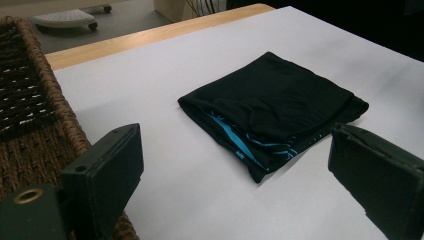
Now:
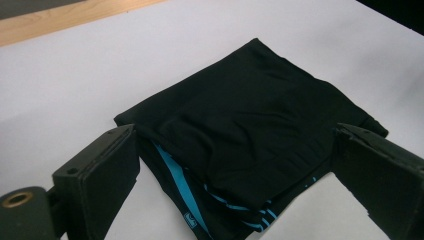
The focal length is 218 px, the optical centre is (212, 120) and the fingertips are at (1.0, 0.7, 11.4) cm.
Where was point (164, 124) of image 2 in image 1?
[215, 100]
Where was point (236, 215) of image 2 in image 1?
[270, 149]
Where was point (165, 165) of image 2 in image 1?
[218, 125]
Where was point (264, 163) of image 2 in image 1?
[285, 121]
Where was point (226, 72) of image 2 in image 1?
[250, 72]
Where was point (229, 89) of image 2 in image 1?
[254, 82]
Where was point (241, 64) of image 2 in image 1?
[260, 67]
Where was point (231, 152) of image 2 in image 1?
[262, 115]
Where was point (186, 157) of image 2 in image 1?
[234, 117]
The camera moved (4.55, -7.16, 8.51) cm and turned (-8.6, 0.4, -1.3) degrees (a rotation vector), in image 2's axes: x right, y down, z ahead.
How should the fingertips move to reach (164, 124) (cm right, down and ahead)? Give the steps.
Same point in image 1: (215, 100)
Lens distortion: small
With the camera's turn undone = (215, 100) rotated by (8.6, -0.4, 1.3) degrees = (214, 66)
Shift in y = 66 - 124 = -58 px
Pixels from centre = 66 - 120 = -54 px
Depth = (focal length × move down - pixels from centre × move ahead) / shift = (218 × (-7.16) - (-54) × 8.51) / (-58) = (-1560.88 - (-459.54)) / (-58) = -1101.34 / (-58) = 19.0 cm
Right of the camera = (x - centre x) × depth / focal length = (164 - 212) × 19.0 / 218 = -4.2 cm
Down from the camera = (y - centre y) × depth / focal length = (124 - 120) × 19.0 / 218 = 0.3 cm
From the fingertips = (right, down, depth) - fingertips = (-4.2, 0.3, 19.0) - (1.0, 0.7, 11.4) = (-5.2, -0.4, 7.6) cm
Is that point where the fingertips would close? no
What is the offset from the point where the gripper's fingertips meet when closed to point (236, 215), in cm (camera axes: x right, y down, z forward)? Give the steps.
Same point in image 1: (270, 149)
Lens distortion: small
With the camera's turn undone = (270, 149) rotated by (8.6, -0.4, 1.3) degrees = (268, 117)
Shift in y = 117 - 215 = -98 px
Pixels from centre = 117 - 120 = -3 px
Depth = (focal length × move down - pixels from centre × move ahead) / shift = (218 × (-7.16) - (-3) × 8.51) / (-98) = (-1560.88 - (-25.53)) / (-98) = -1535.35 / (-98) = 15.7 cm
Right of the camera = (x - centre x) × depth / focal length = (236 - 212) × 15.7 / 218 = 1.7 cm
Down from the camera = (y - centre y) × depth / focal length = (215 - 120) × 15.7 / 218 = 6.8 cm
From the fingertips = (right, down, depth) - fingertips = (1.7, 6.8, 15.7) - (1.0, 0.7, 11.4) = (0.7, 6.1, 4.3) cm
Is that point where the fingertips would close? no
